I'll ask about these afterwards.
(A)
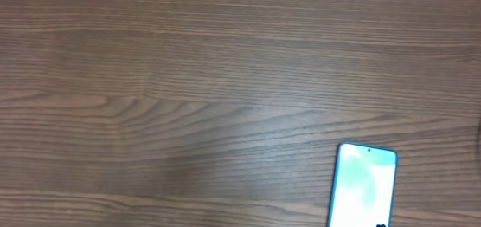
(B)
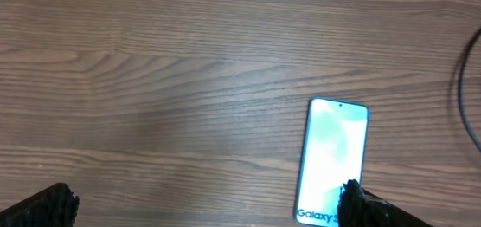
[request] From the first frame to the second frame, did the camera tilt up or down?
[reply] Down.
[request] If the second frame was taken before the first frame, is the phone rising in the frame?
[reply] No.
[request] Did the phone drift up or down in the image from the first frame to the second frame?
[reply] Up.
